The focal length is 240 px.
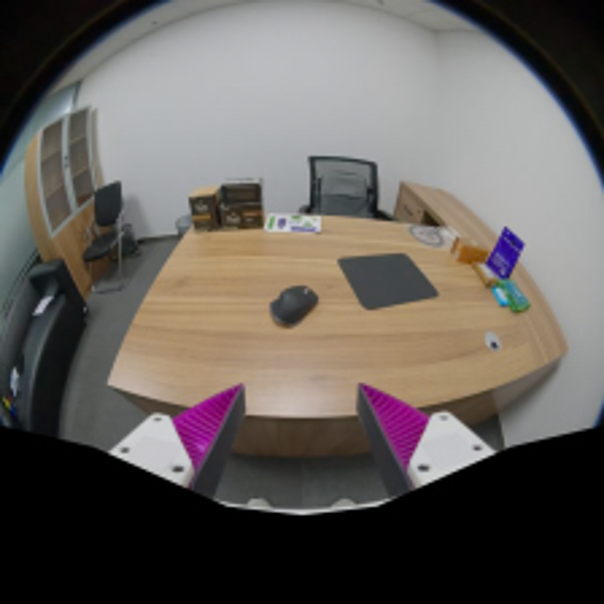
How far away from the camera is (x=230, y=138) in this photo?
1.504 metres

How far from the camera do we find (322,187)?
1154 millimetres

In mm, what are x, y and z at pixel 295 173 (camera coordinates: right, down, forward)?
(-59, -1053, 1758)

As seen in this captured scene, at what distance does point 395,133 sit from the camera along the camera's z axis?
1450 millimetres

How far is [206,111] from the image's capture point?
129.3 centimetres

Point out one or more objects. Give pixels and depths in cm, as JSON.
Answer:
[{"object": "office chair", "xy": [341, 187], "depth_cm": 116.5}, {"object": "wooden table", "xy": [203, 338], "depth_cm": 46.7}, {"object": "mouse", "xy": [292, 306], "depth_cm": 49.3}]

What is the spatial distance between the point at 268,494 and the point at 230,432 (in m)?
0.960

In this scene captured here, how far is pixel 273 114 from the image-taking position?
138.2 cm

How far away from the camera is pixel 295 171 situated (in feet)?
5.708

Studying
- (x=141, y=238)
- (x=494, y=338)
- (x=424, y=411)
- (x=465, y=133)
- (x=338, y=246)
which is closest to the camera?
(x=424, y=411)

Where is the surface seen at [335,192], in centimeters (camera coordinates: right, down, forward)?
(18.0, -58.6, 117.7)

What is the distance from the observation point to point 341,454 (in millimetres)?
812

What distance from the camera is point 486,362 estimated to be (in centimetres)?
43.5

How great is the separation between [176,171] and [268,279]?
1826mm

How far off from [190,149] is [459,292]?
211.8 cm

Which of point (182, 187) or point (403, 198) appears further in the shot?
point (182, 187)

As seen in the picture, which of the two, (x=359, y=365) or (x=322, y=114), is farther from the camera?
(x=322, y=114)

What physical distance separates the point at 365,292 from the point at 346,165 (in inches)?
39.99
